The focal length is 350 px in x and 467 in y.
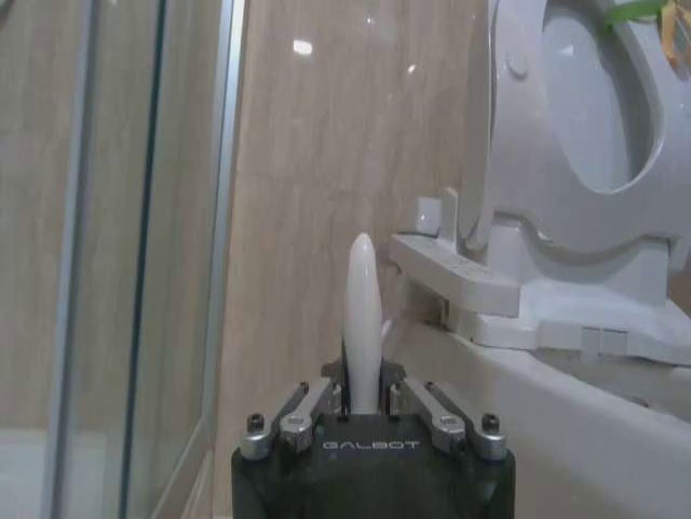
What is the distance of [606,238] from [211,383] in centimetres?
75.9

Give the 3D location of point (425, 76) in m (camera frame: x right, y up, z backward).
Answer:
(0.188, 0.345, -0.868)

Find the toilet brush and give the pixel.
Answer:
(364, 325)

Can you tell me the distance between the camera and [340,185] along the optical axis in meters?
0.818

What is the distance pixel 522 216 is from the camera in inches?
21.02

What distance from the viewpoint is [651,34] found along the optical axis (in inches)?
23.19

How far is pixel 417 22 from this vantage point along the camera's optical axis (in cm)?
86.7

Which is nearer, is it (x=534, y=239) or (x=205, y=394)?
(x=534, y=239)

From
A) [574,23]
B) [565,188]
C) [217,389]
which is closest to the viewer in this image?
[565,188]

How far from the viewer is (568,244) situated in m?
0.552

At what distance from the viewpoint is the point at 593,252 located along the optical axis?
0.563m

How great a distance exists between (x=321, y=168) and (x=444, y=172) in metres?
0.309

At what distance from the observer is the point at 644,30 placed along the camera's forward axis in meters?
0.590

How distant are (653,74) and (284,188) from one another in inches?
27.25

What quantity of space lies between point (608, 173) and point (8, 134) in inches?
45.47

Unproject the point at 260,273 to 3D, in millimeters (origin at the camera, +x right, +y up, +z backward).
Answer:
(-199, -18, -782)

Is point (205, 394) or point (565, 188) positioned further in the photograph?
point (205, 394)

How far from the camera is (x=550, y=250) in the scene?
0.555 meters
